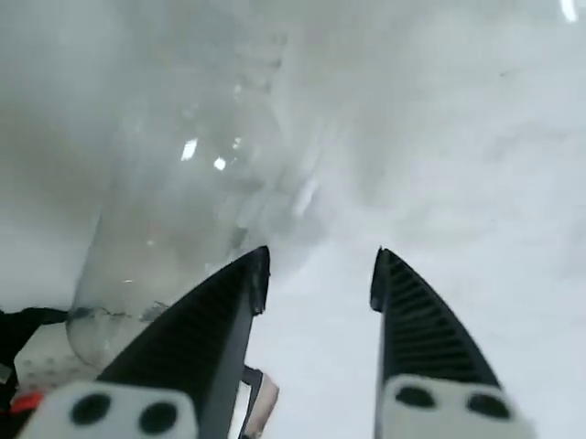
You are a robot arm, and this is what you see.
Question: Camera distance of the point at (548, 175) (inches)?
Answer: ~5.0 in

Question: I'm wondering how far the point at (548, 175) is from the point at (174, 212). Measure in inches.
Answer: ~4.8 in

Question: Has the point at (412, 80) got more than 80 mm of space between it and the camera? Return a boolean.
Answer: true

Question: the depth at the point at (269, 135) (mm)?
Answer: ~128 mm

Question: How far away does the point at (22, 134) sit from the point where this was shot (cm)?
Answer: ~13.4 cm

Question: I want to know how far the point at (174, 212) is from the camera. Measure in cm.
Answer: ~14.4 cm

